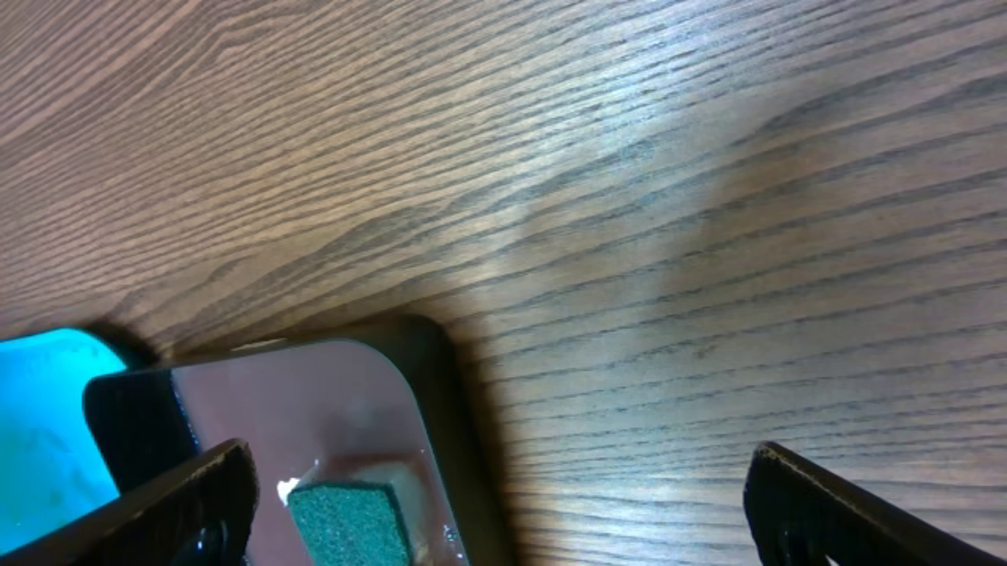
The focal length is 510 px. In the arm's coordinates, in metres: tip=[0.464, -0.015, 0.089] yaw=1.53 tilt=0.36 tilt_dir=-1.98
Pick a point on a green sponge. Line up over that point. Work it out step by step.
Green sponge: at (348, 516)
Where the gripper would land: (588, 304)
Error right in the picture ≈ -0.087 m
Error up in the picture ≈ -0.093 m
Picture right, in the arm's axes = (cos(yaw), sin(yaw)) = (cos(1.53), sin(1.53)) = (0.041, 0.999)
Picture up, in the arm's axes = (-sin(yaw), cos(yaw)) = (-0.999, 0.041)
Move = error right × picture right + error up × picture up = -0.087 × (0.041, 0.999) + (-0.093) × (-0.999, 0.041) = (0.089, -0.091) m
New position = tip + move = (0.464, -0.015) + (0.089, -0.091) = (0.553, -0.106) m
Distance to move = √(0.089² + (-0.091)²) = 0.127 m
Lined up to begin with (within 0.02 m)? 0.127 ≥ 0.02, so no
